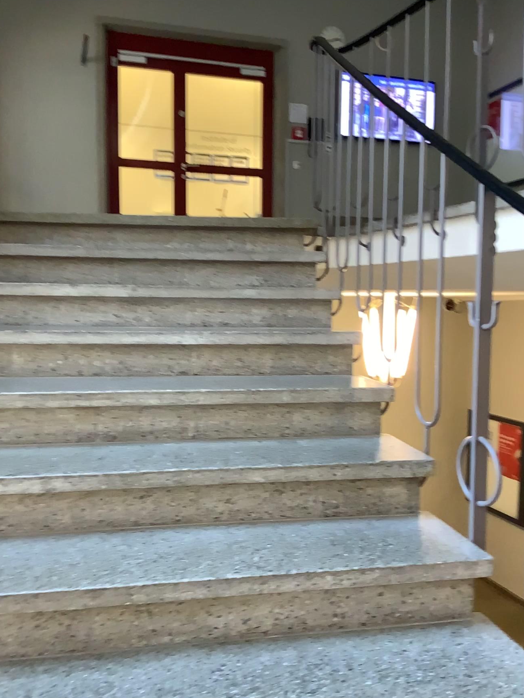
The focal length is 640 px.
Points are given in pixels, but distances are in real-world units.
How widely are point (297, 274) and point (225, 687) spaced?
6.15ft

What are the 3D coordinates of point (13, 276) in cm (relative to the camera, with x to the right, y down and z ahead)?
(-100, -29, 259)

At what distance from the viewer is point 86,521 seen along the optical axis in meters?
1.68

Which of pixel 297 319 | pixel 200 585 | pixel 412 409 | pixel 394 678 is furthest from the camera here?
pixel 297 319

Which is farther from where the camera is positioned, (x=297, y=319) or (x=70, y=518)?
(x=297, y=319)

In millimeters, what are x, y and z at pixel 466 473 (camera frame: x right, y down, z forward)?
(544, 330, 1718)

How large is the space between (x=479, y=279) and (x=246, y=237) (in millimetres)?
1599

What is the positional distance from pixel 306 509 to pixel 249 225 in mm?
1776

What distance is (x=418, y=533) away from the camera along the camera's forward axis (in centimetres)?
168

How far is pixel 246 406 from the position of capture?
205cm

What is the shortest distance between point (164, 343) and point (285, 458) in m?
0.68

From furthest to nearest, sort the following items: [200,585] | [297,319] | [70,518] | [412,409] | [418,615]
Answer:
1. [297,319]
2. [412,409]
3. [70,518]
4. [418,615]
5. [200,585]

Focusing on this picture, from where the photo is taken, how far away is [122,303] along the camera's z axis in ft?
8.26

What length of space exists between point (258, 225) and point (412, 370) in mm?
1454

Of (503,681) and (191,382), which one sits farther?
(191,382)

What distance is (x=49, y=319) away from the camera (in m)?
2.41

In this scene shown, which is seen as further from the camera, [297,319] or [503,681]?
[297,319]

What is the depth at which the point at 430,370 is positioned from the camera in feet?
6.17

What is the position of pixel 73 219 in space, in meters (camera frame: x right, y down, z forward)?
(-0.93, -0.64, 3.18)

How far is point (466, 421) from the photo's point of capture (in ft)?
5.70

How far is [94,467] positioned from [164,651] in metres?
0.54

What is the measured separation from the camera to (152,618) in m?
1.45

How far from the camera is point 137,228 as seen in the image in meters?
3.10
